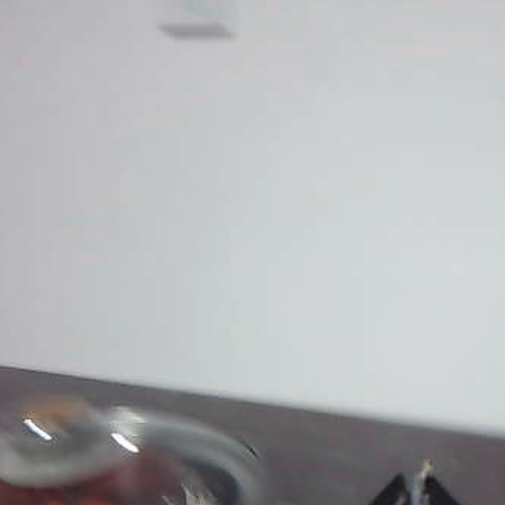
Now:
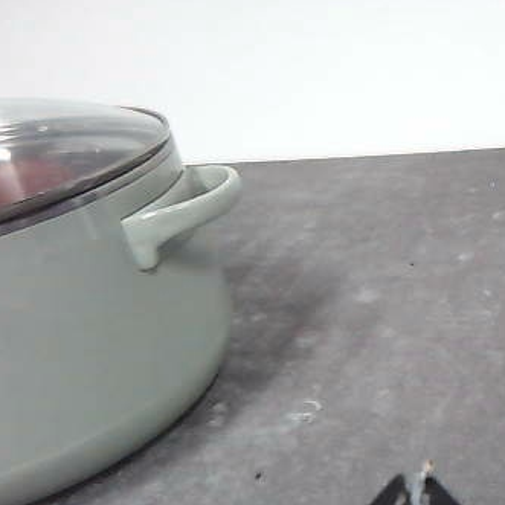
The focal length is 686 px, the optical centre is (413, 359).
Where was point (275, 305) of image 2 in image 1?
out of view
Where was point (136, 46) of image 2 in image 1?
[227, 303]
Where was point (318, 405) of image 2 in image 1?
out of view
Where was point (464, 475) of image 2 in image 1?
out of view
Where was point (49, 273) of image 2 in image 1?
out of view
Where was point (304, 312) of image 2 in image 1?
out of view
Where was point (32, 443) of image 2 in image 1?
out of view
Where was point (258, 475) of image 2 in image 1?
out of view
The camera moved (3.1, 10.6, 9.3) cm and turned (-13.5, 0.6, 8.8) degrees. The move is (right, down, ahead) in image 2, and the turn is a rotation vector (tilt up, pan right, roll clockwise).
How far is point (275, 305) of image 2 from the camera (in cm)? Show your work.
Same point in image 1: out of view, so can't triangulate
Depth ≈ 48.6 cm
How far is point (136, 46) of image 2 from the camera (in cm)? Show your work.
Same point in image 1: (227, 303)
Lens distortion: small
Corrected for the turn = (227, 303) rotated by (13.5, -0.6, -8.8) degrees = (191, 166)
Shift in y = 166 − 46 = 120 px
Pixels from centre = 166 − 359 = -193 px
Depth = (focal length × move down − pixels from centre × move ahead) / shift = (686 × 10.6 − (-193) × 9.3) / 120 = (7271.6 − (-1794.9)) / 120 = 9066.5 / 120 = 75.6 cm
